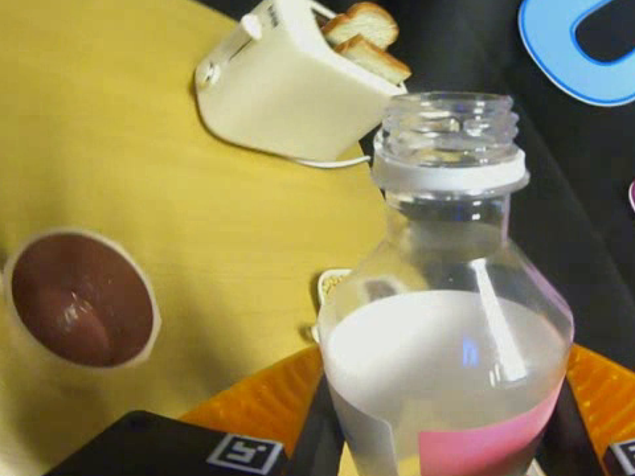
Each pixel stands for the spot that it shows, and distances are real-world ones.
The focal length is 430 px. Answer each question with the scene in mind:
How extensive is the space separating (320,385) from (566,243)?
544mm

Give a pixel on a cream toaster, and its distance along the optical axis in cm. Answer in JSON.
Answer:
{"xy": [283, 81], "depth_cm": 39.5}

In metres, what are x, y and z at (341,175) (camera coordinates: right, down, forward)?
(0.035, -0.107, 0.642)

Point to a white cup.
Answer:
(81,299)

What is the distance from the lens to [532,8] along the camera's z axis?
0.544 meters

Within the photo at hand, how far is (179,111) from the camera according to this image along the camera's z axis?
0.482 meters

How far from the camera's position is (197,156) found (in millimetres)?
460

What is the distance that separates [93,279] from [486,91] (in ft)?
2.039

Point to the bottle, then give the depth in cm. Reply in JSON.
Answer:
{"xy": [449, 358], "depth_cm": 8.3}

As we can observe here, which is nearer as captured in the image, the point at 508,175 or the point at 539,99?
the point at 508,175

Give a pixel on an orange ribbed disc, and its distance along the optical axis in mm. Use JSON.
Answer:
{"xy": [621, 398], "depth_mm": 84}

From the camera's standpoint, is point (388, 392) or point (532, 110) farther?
point (532, 110)

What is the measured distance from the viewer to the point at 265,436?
94 millimetres

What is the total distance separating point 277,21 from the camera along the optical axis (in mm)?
375

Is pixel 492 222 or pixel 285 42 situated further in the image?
pixel 285 42

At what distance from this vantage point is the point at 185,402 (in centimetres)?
27.5

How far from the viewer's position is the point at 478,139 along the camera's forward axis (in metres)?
0.078

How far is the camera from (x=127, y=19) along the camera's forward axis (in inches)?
20.30

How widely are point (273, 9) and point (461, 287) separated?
410 millimetres

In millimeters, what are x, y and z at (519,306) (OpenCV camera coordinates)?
(41, 18, 84)

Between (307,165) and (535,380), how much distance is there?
533 millimetres
